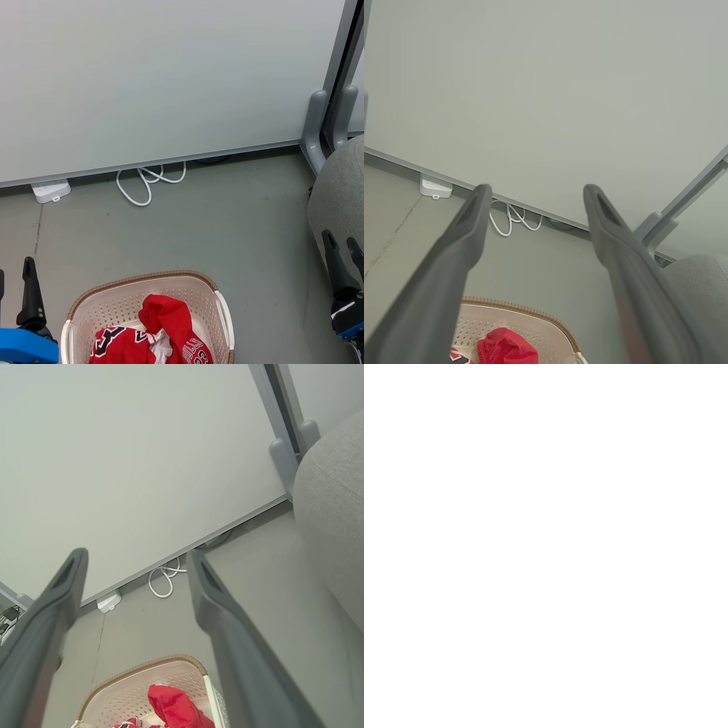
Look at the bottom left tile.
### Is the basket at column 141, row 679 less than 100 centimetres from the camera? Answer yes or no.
yes

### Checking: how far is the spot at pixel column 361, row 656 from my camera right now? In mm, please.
479 millimetres

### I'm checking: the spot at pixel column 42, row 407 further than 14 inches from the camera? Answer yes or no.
yes

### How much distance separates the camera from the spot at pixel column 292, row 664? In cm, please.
51.8 centimetres

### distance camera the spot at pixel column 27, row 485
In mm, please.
602 millimetres

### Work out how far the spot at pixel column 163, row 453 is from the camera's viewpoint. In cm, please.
62.3 centimetres

